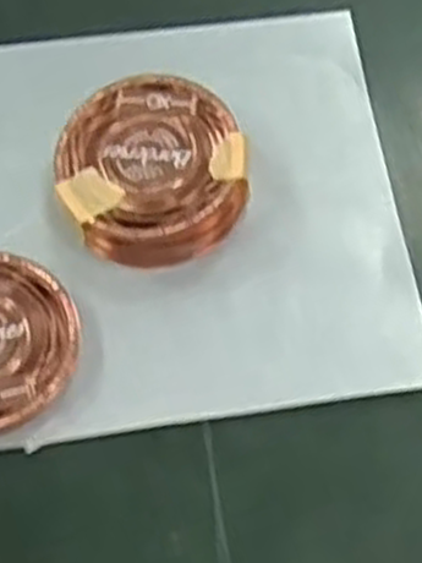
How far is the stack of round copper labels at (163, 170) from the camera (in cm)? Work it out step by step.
Edges: (54, 170), (246, 170)
Actual size ≈ 6.4 cm
Apparent size = 246 − 54 = 192 px
Focal length ≈ 970 px
Depth = focal length × actual size ÷ apparent size = 970 × 6.4 ÷ 192 = 32.3 cm
